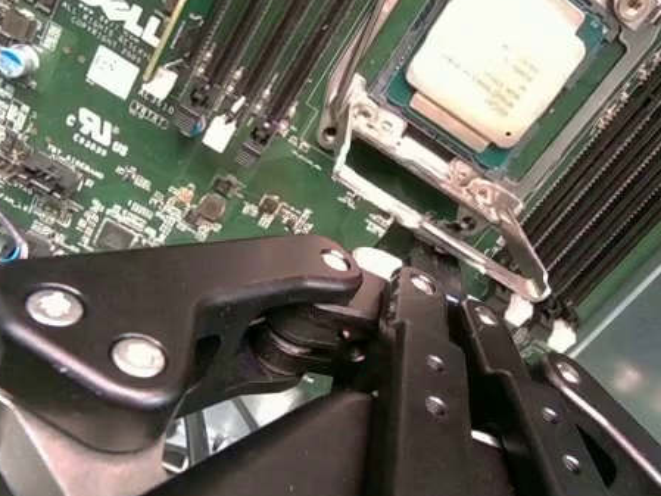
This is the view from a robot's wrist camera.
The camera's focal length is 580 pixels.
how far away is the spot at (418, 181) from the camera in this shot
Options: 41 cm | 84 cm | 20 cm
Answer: 20 cm
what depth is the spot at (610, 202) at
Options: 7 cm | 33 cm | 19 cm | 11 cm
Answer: 19 cm
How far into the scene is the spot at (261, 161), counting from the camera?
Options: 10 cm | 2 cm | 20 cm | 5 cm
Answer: 20 cm
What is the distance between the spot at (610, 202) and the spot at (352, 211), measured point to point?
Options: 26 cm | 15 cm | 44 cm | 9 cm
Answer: 9 cm
